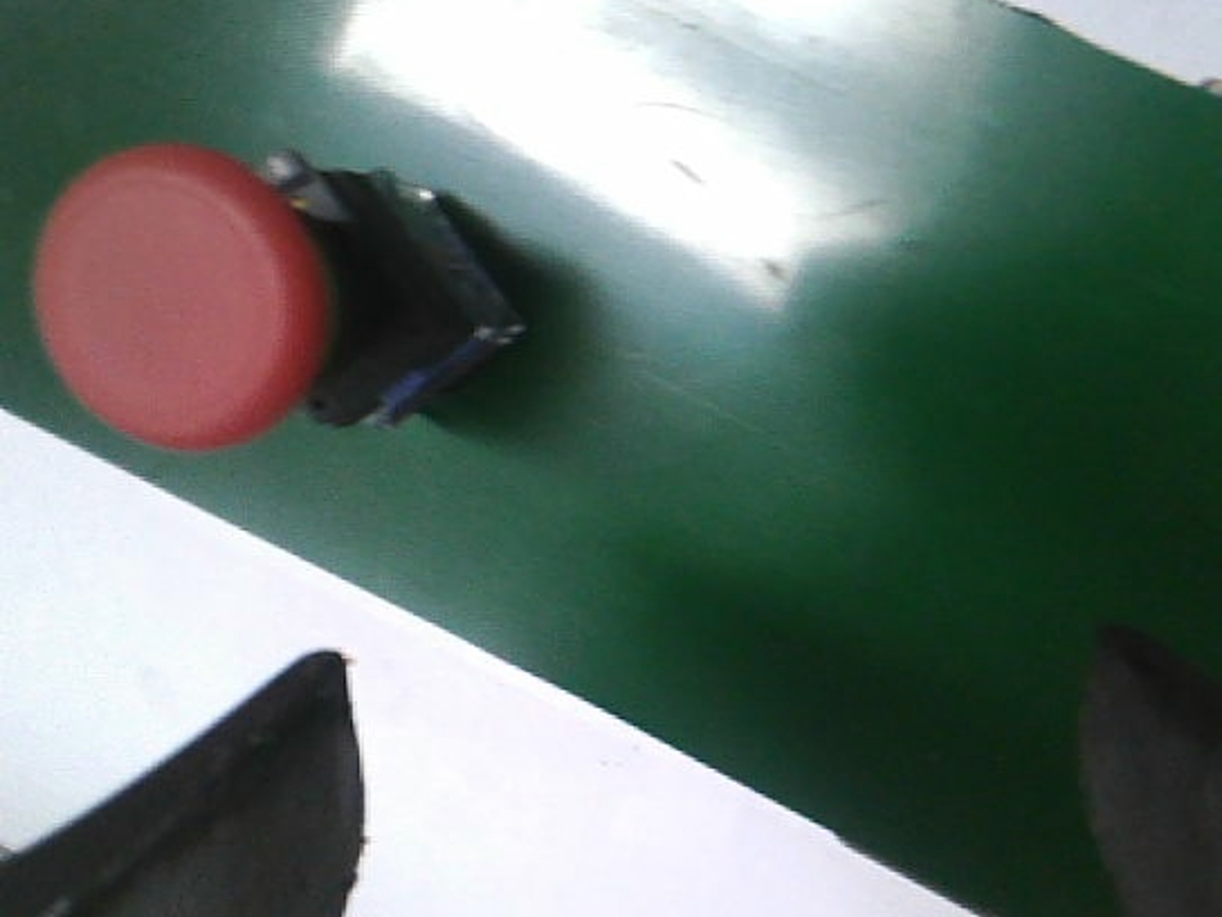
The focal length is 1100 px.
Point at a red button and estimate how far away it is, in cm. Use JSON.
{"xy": [183, 291], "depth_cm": 14.2}
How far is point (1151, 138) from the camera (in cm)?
19.0
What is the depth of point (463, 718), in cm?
29.8
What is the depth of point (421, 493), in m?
0.217
